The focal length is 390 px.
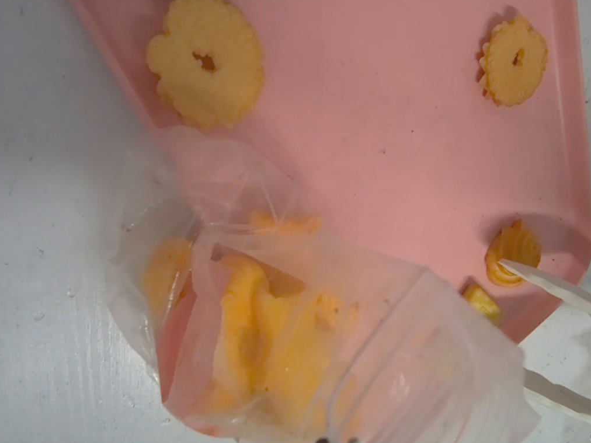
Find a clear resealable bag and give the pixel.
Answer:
[270, 325]

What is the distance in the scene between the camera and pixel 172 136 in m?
0.151

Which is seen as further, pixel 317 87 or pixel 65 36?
pixel 317 87

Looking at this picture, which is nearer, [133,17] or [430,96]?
[133,17]

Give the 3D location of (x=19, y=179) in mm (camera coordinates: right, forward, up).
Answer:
(-95, 139, 14)

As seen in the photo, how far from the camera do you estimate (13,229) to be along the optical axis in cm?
14.2

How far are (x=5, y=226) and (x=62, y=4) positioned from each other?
0.242ft

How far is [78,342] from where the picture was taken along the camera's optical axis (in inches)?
6.32

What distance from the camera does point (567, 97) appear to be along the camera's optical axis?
0.782 feet

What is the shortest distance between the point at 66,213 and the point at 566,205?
29.9 cm

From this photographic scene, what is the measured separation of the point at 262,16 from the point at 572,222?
0.831 feet

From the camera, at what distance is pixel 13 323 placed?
149 millimetres

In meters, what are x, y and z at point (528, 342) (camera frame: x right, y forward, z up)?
(0.179, 0.296, -0.087)

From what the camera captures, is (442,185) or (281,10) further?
(442,185)

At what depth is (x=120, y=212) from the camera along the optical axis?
0.155 meters

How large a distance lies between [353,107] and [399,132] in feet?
0.098

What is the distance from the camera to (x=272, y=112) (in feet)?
0.548

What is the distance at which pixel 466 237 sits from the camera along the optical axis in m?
0.233
